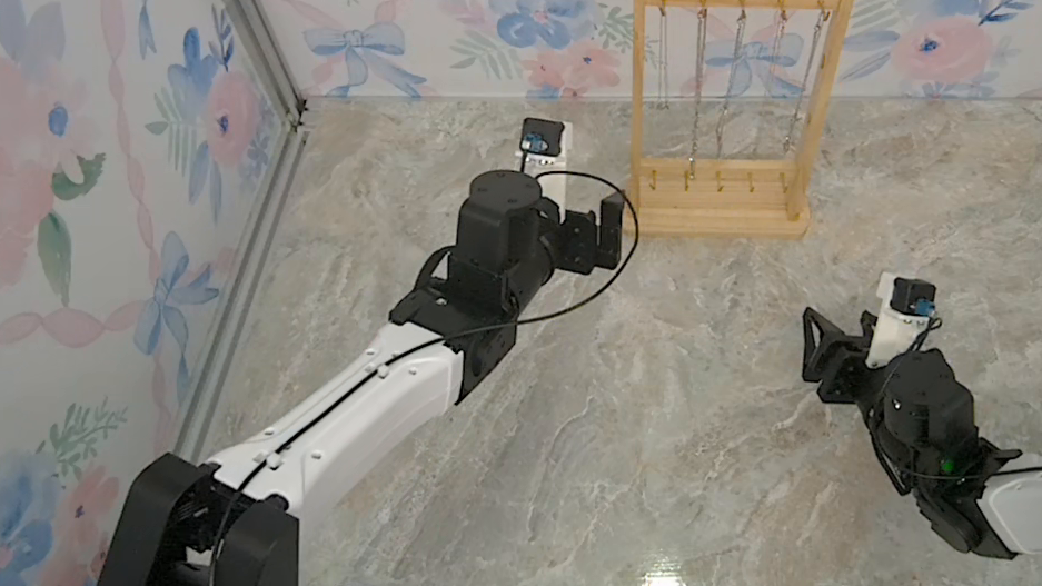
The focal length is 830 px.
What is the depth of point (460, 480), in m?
0.885
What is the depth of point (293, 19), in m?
1.155
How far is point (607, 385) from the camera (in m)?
0.954
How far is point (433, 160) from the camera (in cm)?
116.6
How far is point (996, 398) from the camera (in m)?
0.945
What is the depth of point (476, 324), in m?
0.623
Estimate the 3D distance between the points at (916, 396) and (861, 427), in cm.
25.9
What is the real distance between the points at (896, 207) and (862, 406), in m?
0.401
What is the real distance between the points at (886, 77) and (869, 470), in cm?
59.5
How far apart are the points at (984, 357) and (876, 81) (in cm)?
45.1
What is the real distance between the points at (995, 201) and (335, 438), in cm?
92.2
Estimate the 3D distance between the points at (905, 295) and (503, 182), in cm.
38.3
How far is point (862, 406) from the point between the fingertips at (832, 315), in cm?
13.1
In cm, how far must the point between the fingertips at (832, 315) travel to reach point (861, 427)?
13.6
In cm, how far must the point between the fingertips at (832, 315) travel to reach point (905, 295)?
14.2
